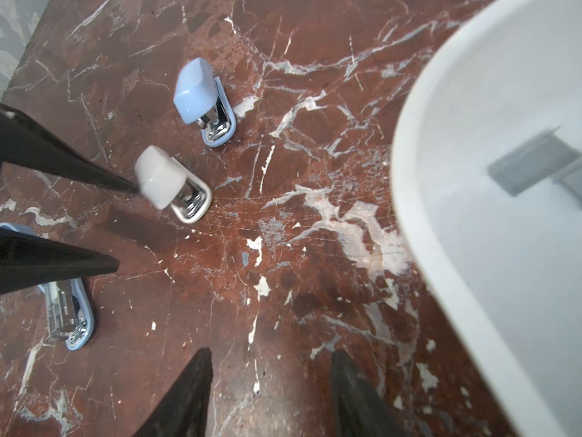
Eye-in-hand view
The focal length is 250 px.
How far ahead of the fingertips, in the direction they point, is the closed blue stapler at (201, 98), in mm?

108 millimetres

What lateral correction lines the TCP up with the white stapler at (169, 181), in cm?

left: 5.7 centimetres

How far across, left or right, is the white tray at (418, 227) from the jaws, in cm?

right: 3.6 centimetres

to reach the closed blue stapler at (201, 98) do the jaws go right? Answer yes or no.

no

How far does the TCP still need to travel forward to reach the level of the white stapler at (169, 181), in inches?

3.2 inches

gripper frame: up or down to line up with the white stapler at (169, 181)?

up

